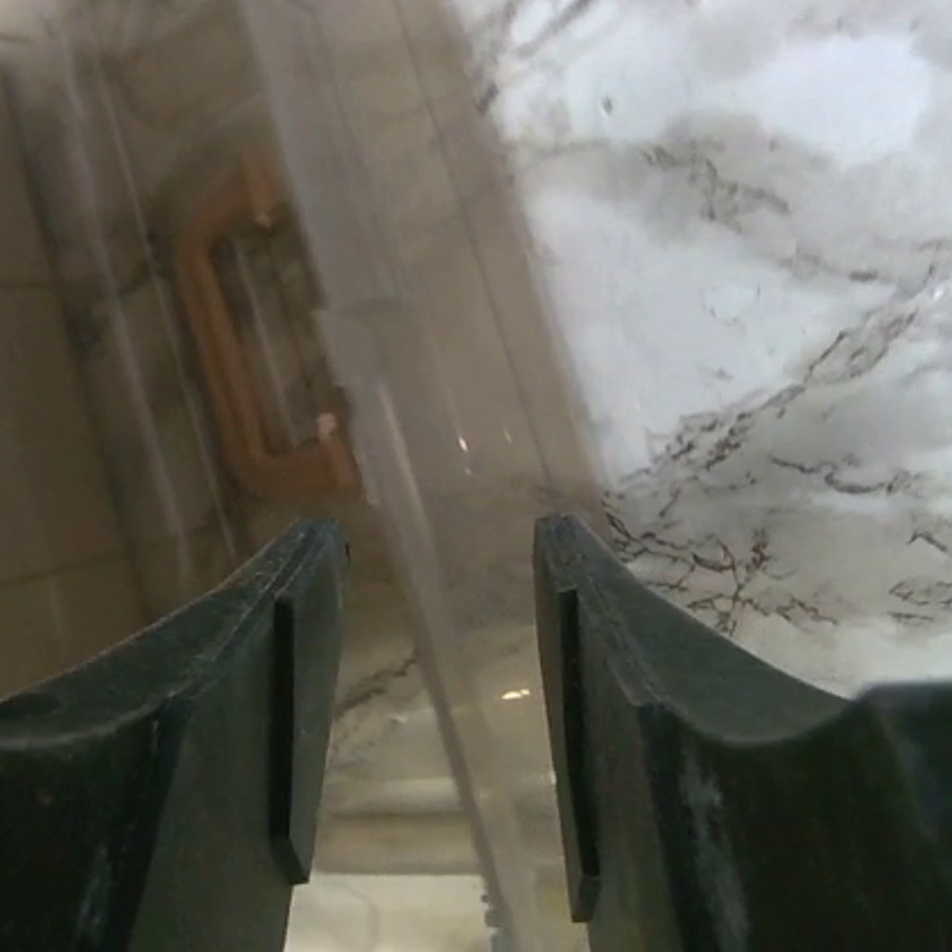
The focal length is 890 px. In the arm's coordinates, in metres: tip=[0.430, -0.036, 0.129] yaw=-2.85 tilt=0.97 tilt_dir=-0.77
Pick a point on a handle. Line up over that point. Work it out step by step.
Handle: at (224, 356)
Where the gripper would land: (695, 462)
Offset right in the picture ≈ -0.185 m
Offset up in the picture ≈ 0.030 m
Picture right, in the arm's axes = (cos(yaw), sin(yaw)) = (cos(-2.85), sin(-2.85)) = (-0.958, -0.287)
Picture up, in the arm's axes = (-sin(yaw), cos(yaw)) = (0.287, -0.958)
Move = offset right × picture right + offset up × picture up = -0.185 × (-0.958, -0.287) + 0.030 × (0.287, -0.958) = (0.186, 0.024) m
New position = tip + move = (0.430, -0.036) + (0.186, 0.024) = (0.616, -0.012) m
Length of the move = √(0.186² + 0.024²) = 0.188 m
Lined up to begin with (within 0.02 m)? 0.188 ≥ 0.02, so no
